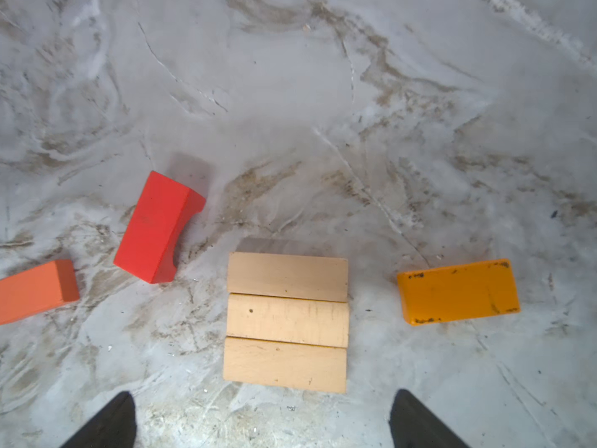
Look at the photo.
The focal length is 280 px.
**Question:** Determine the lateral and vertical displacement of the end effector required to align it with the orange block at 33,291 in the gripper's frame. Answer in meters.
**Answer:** 0.160 to the left, 0.030 down

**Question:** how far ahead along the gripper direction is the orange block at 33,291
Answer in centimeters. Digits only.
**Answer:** 10.4

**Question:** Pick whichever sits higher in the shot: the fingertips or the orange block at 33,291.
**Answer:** the orange block at 33,291

